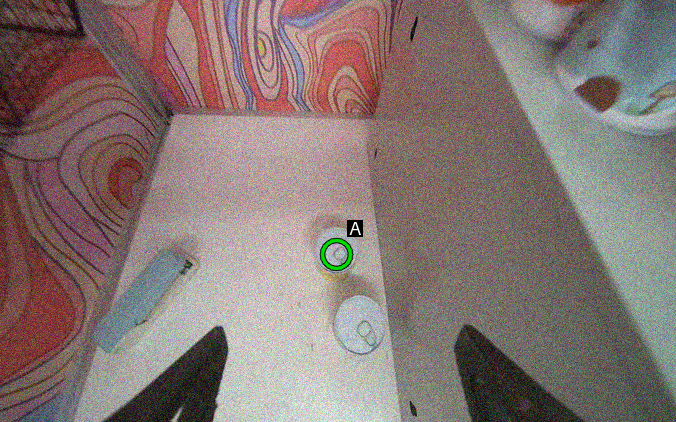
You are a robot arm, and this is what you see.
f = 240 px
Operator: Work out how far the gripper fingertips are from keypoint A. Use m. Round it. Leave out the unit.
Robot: 0.29
